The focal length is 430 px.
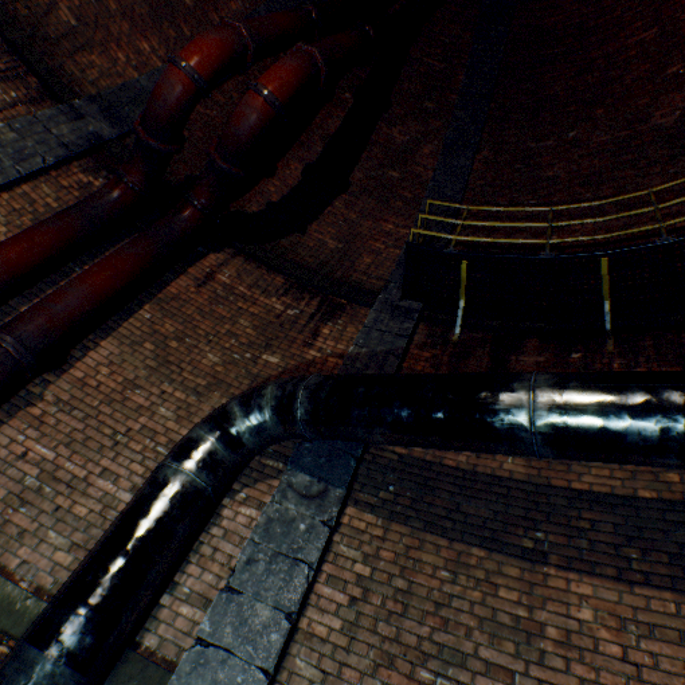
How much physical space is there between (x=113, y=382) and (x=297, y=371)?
212 cm

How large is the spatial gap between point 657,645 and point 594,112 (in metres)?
8.29

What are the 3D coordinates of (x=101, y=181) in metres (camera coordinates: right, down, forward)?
(-3.53, -2.36, 6.28)

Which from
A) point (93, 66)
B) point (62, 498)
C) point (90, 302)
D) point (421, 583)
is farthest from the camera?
point (93, 66)

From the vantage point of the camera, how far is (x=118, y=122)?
6.60m

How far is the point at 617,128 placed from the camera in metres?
7.37

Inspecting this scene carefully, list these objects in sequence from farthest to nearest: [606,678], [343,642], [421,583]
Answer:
[421,583], [343,642], [606,678]

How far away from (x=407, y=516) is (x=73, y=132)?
6.72 meters

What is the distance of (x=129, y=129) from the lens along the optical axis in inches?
264

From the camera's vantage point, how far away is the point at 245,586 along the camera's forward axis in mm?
3711

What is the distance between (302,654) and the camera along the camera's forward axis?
3.52 m

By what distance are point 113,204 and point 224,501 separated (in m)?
3.96

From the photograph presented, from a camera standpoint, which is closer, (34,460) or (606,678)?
(606,678)

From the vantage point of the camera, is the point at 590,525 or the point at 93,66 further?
the point at 93,66

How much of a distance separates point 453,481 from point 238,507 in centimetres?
218

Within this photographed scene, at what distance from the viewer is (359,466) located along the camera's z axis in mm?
4688

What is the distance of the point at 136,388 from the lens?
5.01 metres

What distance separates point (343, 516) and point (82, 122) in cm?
649

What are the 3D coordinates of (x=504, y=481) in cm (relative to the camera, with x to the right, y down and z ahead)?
(161, 138, 431)

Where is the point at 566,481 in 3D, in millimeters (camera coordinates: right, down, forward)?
(2145, 1324, 4134)

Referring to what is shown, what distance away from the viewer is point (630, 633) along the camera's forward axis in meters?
3.15

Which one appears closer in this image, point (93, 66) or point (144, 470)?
point (144, 470)

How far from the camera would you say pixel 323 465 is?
14.7 ft
